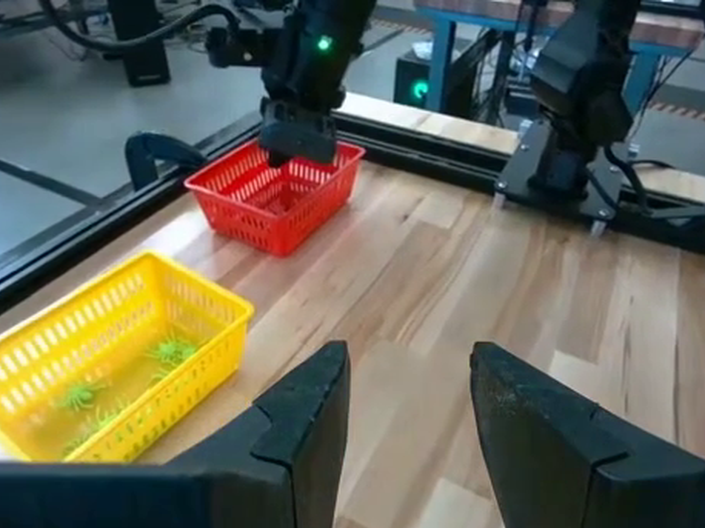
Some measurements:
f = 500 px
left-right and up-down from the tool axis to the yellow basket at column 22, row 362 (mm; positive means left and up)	(237, -104)
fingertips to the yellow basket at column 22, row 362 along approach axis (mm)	186
